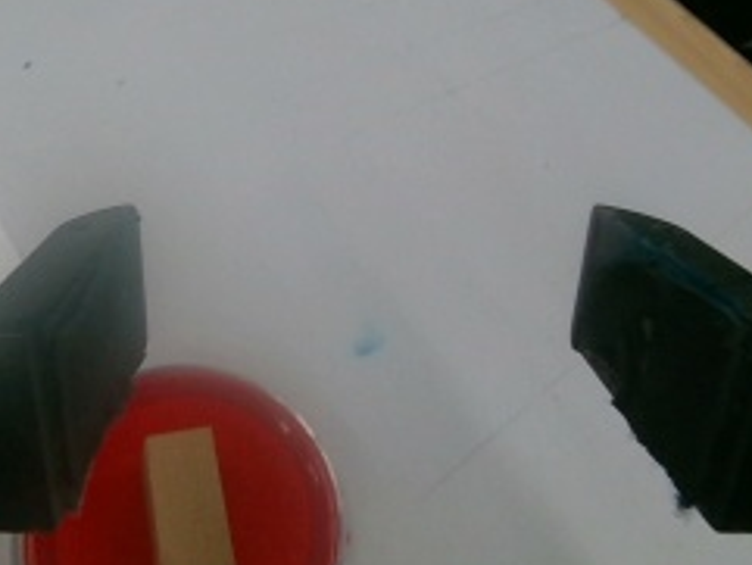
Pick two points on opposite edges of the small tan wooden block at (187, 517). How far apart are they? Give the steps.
Physical size ≈ 1.5 cm
Opposite edges: (155, 523), (226, 511)
Size in pixels = √((226 - 155)² + (523 - 511)²) = 72 px
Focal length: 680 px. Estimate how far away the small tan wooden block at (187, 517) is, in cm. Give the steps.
Depth = focal length · physical size / size in pixels = 680 · 1.5 / 72 = 14.2 cm
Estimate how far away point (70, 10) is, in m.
0.26
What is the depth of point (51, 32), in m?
0.26
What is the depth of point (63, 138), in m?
0.23
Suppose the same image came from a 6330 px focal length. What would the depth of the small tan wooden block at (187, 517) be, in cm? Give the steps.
Depth = focal length · physical size / size in pixels = 6330 · 1.5 / 72 = 131.9 cm
